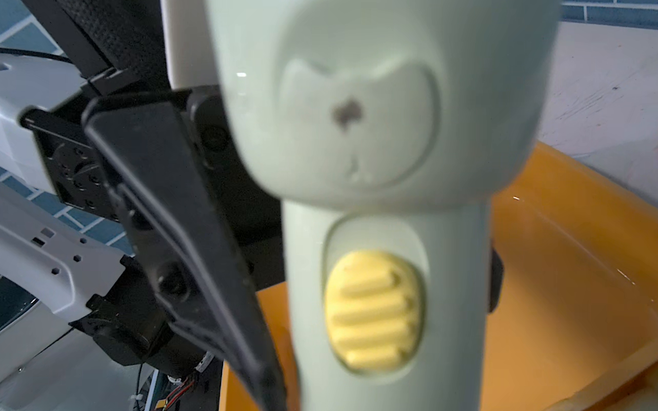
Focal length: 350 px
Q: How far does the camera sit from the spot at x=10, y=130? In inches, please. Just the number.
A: 9.2
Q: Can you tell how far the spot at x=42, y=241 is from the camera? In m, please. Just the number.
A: 0.347
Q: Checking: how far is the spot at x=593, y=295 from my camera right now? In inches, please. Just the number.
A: 10.0
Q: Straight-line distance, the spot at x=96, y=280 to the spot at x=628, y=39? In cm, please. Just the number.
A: 73.4
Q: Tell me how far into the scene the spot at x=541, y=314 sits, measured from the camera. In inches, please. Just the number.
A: 10.5
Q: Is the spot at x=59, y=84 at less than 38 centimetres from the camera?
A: yes
